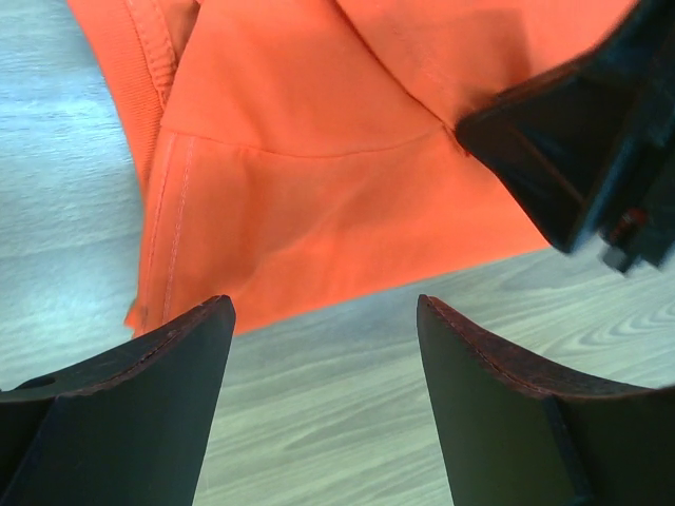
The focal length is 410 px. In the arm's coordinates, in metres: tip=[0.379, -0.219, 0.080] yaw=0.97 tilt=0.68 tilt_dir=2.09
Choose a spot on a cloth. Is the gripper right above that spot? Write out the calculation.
Cloth: at (308, 181)
Going straight down, the gripper lands at: (292, 264)
Error right in the image ≈ 0.007 m
Error up in the image ≈ 0.040 m
Image right, in the arm's axes = (cos(yaw), sin(yaw)) = (cos(0.97), sin(0.97)) = (0.565, 0.825)
Image up, in the arm's axes = (-sin(yaw), cos(yaw)) = (-0.825, 0.565)
Move = error right · image right + error up · image up = 0.007 · (0.565, 0.825) + 0.040 · (-0.825, 0.565) = (-0.029, 0.028) m
New position = tip + move = (0.379, -0.219) + (-0.029, 0.028) = (0.350, -0.191) m
Length of the move = √((-0.029)² + 0.028²) = 0.040 m
Lined up (within 0.02 m)? 0.040 ≥ 0.02, so no
